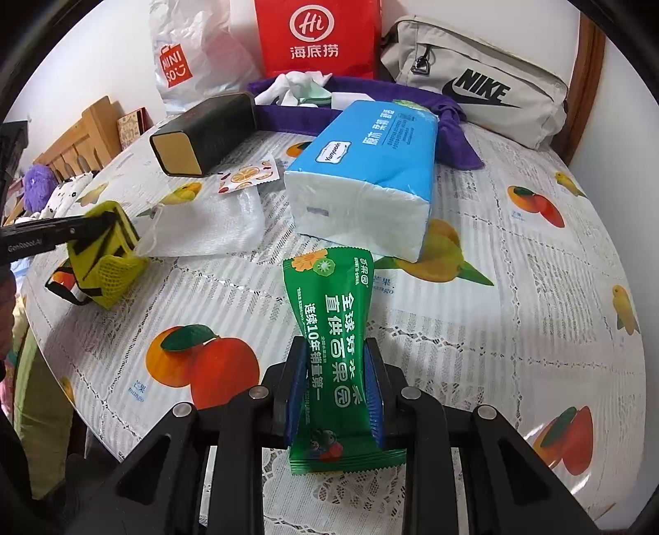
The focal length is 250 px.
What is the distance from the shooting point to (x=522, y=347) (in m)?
0.127

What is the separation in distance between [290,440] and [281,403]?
0.013 meters

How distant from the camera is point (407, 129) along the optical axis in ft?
0.531

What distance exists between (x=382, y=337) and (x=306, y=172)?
0.103 m

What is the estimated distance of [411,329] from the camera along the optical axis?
0.456ft

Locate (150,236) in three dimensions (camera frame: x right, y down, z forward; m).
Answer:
(-0.159, -0.038, 0.174)

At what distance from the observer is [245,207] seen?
0.651ft

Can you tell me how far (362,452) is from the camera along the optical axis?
0.299 ft

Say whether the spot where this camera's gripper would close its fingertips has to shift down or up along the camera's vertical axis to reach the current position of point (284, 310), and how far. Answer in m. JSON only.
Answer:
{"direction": "up", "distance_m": 0.019}

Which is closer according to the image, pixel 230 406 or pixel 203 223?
pixel 230 406

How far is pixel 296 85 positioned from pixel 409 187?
318 mm

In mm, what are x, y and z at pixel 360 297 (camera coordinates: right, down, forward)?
(13, 9, 130)

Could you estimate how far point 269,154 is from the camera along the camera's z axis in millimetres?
249

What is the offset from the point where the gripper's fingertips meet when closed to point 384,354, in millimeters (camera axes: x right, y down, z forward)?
(25, 4, 2)

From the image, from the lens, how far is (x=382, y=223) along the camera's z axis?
14.7cm

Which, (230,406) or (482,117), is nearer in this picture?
(230,406)

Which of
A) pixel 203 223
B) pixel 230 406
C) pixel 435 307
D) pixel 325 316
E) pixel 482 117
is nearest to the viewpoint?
pixel 230 406

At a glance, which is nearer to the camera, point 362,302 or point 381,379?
point 381,379

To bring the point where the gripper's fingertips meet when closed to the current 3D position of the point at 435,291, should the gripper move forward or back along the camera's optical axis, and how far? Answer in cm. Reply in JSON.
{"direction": "forward", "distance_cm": 2.3}

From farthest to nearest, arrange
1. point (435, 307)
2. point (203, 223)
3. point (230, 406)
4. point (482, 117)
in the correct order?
point (482, 117), point (203, 223), point (435, 307), point (230, 406)

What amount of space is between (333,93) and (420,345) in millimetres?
338

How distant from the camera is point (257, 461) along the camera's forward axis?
52 mm

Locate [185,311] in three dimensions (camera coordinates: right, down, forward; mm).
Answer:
(-99, 21, 147)

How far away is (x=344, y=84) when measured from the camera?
1.193 feet

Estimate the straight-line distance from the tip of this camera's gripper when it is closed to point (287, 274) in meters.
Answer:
0.050

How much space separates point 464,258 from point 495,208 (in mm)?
85

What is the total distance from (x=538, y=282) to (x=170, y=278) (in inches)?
11.25
